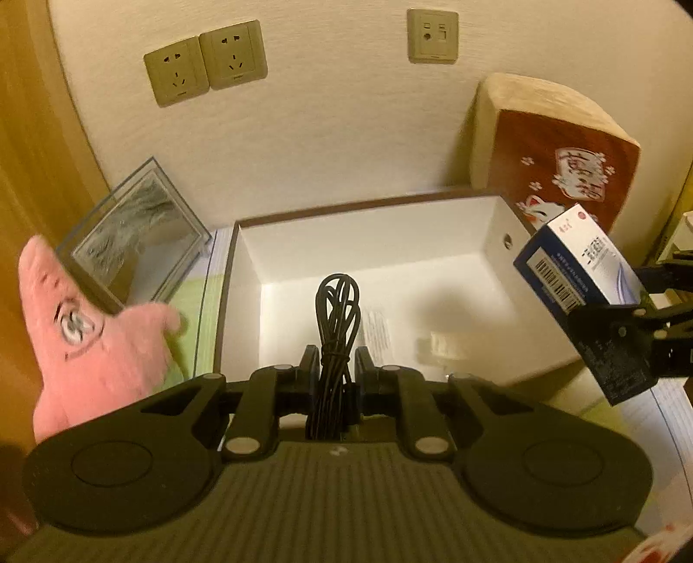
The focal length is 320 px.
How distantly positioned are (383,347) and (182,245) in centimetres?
33.9

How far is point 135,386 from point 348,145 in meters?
0.448

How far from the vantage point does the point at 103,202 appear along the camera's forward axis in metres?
0.344

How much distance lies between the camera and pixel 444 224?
402 millimetres

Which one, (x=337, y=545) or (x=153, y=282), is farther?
(x=153, y=282)

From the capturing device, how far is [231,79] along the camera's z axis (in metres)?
0.376

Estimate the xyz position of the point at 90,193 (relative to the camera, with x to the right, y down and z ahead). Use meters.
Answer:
(-0.374, -0.124, 0.373)

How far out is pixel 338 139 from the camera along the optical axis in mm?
483

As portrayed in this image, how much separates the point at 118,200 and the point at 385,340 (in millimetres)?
402

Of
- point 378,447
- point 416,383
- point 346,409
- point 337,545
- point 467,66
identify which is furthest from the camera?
point 467,66

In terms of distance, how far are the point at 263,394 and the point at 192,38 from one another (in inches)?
17.98

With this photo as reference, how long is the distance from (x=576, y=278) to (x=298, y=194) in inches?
18.44

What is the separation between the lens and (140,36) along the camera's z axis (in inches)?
11.37

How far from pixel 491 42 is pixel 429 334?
0.473 meters

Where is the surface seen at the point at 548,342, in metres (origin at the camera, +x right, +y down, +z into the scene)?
(0.239, 0.077, 0.305)

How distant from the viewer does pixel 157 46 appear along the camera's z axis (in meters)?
0.310

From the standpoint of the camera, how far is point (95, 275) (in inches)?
12.88

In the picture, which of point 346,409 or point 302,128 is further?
point 302,128

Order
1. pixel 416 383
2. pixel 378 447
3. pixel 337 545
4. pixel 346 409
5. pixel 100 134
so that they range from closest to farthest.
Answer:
pixel 337 545 < pixel 378 447 < pixel 416 383 < pixel 346 409 < pixel 100 134

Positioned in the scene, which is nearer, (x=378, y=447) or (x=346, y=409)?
(x=378, y=447)

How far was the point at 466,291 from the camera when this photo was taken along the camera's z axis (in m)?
0.410

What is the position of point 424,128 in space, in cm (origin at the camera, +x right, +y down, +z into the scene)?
(14.7, -24.7, 49.2)

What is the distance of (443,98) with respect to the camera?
45.4 cm
